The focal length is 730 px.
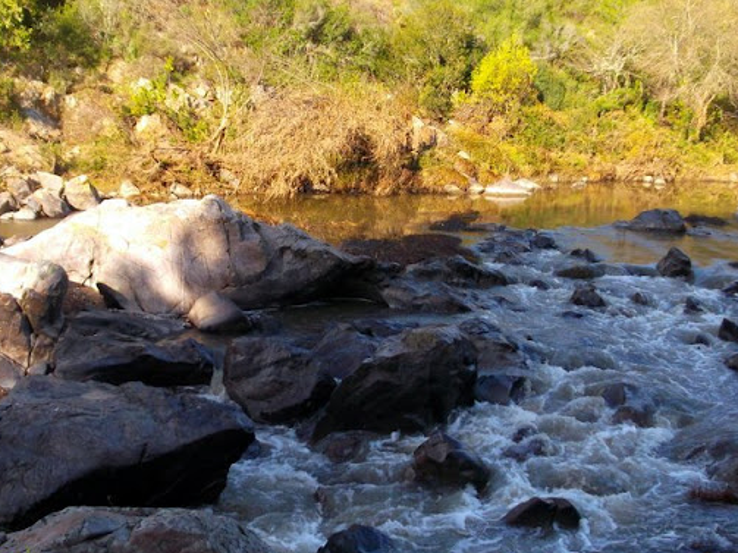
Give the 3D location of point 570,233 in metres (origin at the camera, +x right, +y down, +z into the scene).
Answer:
(5.03, -1.07, 18.11)

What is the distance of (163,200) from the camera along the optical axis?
1851cm

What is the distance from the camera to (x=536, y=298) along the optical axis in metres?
12.8

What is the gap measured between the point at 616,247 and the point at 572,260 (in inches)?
83.2

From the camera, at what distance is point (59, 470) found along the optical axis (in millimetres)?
5839

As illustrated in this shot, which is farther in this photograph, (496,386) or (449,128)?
(449,128)

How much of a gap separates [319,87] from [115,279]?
39.5 ft

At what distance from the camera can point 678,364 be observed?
32.2 feet

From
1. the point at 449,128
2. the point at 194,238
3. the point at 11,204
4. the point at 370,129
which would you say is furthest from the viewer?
the point at 449,128

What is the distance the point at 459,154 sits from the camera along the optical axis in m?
24.8

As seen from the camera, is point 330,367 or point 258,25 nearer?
point 330,367

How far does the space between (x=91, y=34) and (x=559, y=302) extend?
757 inches

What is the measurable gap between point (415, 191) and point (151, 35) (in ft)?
33.4

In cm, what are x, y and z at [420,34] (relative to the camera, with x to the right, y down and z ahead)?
(195, -919, 2742)

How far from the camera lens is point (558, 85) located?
29732 millimetres

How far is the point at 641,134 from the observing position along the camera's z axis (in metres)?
28.5

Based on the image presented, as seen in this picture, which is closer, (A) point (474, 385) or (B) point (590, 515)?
(B) point (590, 515)

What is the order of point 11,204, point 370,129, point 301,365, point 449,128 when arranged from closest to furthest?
point 301,365 → point 11,204 → point 370,129 → point 449,128

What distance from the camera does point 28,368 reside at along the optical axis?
8626mm

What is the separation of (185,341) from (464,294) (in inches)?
207

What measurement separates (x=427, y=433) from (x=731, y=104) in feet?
92.9

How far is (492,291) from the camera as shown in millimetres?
13072

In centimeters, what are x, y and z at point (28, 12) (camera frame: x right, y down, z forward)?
(-1067, -829, 2299)
